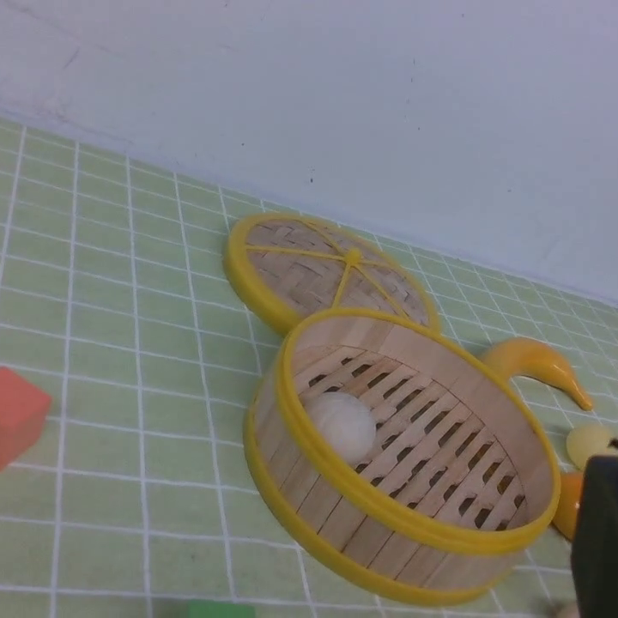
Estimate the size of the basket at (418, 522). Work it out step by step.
Actual size ≈ 19.8 cm
Edge pixels: (273, 366), (520, 551)
Apparent size = √((520 - 273)² + (551 - 366)²) = 309 px
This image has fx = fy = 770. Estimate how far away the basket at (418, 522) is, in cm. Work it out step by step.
Distance = focal length · actual size / apparent size = 770 · 19.8 / 309 = 49.3 cm
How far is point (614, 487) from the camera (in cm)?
10.3
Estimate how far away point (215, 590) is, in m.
0.435
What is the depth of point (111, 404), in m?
0.512
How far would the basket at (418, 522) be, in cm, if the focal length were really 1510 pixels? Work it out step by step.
Distance = focal length · actual size / apparent size = 1510 · 19.8 / 309 = 96.8 cm
